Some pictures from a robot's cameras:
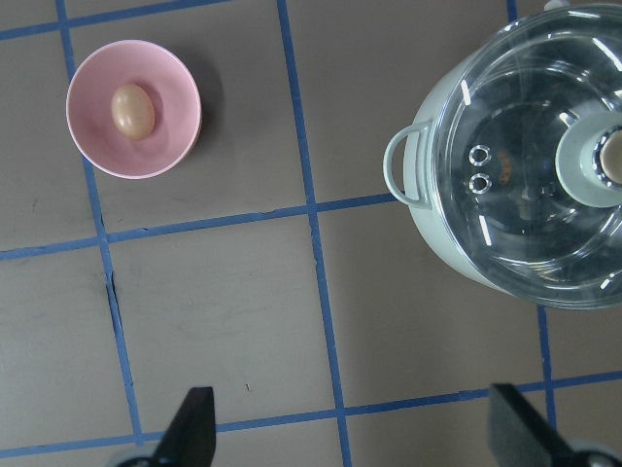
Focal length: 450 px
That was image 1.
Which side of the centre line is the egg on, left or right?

Left

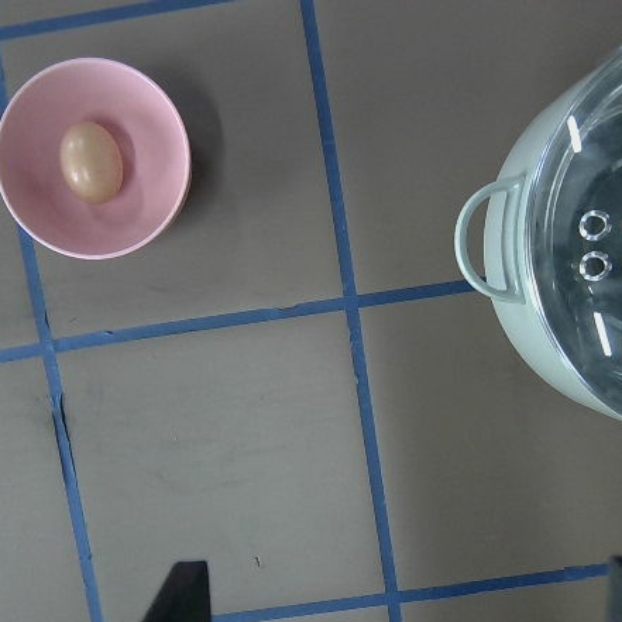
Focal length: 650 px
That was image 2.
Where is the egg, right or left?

Left

